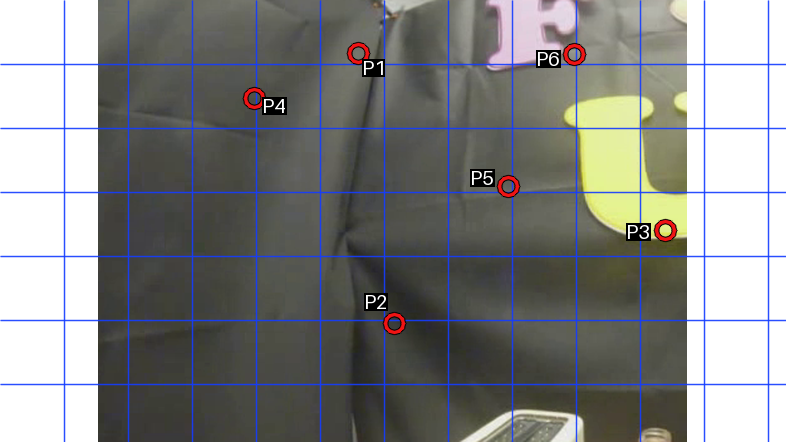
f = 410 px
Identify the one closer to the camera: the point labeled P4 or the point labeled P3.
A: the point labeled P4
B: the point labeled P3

B

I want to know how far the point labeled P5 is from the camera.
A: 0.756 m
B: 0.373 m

A

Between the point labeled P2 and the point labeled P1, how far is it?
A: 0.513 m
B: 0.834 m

B

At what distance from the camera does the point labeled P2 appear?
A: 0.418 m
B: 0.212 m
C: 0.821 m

C

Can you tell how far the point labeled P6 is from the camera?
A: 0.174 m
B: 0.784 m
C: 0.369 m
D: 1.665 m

B

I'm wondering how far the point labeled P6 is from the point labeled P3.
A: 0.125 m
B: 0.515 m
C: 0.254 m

B

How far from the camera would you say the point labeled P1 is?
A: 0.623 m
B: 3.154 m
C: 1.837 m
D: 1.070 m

D

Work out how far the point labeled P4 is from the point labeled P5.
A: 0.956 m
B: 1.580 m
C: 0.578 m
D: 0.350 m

C

